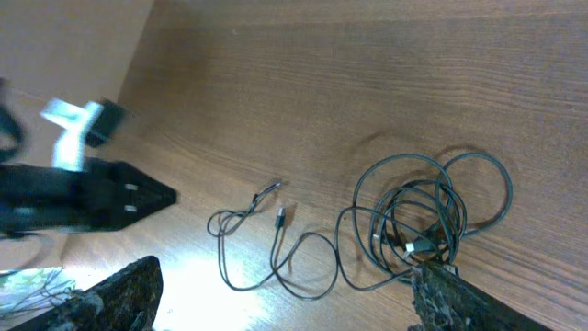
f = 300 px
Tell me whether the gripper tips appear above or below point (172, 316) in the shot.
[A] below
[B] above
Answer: B
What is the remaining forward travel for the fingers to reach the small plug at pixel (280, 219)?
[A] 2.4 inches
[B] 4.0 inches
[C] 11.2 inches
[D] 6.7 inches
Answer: C
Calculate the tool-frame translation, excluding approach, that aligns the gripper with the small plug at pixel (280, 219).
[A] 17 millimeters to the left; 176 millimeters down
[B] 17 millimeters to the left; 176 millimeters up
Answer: A
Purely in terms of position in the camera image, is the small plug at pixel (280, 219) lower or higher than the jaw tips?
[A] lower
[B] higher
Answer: B
